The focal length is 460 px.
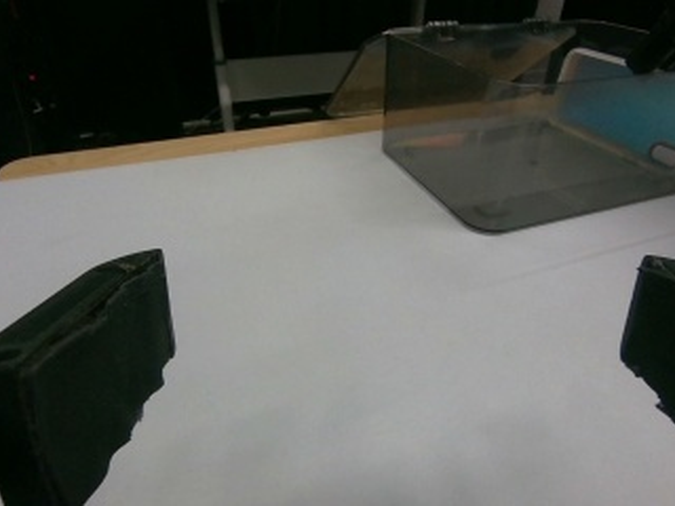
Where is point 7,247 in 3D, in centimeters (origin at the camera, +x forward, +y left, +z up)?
(29.1, 20.5, 0.3)

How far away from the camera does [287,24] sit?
1.675 metres

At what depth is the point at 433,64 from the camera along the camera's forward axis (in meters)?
0.303

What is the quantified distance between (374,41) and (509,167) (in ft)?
0.580

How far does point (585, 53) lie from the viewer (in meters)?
0.428

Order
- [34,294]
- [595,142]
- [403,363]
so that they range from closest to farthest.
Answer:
[403,363], [34,294], [595,142]

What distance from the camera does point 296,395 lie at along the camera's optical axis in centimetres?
20.0

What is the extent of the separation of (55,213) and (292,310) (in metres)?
0.197

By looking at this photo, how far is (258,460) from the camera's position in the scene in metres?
0.176

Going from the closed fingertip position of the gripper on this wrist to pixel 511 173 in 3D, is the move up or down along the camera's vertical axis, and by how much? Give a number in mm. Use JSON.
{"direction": "up", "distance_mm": 56}

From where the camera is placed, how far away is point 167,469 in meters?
0.174

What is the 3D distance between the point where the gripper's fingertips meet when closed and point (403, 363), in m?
0.112

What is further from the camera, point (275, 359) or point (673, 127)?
point (673, 127)

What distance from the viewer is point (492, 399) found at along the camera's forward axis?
0.647ft

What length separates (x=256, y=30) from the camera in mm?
1656

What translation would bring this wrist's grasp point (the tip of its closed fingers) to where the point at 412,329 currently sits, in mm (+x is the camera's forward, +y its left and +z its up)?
(119, -24, -32)

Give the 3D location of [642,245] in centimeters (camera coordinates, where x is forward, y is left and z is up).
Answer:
(29.4, -20.2, 0.5)

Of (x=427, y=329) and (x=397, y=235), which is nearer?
(x=427, y=329)

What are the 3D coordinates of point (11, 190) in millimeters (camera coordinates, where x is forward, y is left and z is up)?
(349, 243, 47)

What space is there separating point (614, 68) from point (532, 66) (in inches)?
2.88

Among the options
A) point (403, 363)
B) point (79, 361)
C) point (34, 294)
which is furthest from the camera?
point (34, 294)

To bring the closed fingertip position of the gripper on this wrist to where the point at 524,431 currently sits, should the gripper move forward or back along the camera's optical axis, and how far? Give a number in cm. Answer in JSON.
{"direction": "forward", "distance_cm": 7.1}

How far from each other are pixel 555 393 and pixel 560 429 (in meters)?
0.019

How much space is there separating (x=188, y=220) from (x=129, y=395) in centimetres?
25.4

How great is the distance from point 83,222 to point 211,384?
177 millimetres

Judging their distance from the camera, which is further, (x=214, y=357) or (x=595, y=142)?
(x=595, y=142)

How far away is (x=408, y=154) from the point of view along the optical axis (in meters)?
0.365
